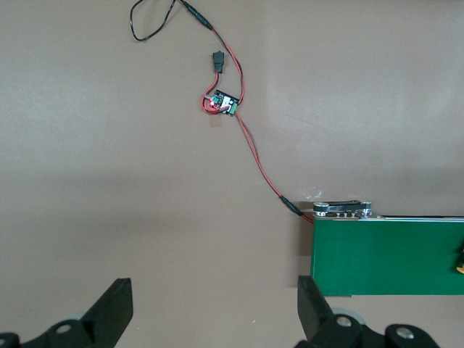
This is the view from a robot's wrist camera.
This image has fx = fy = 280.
tool tip to the small circuit board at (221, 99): 42.7 cm.
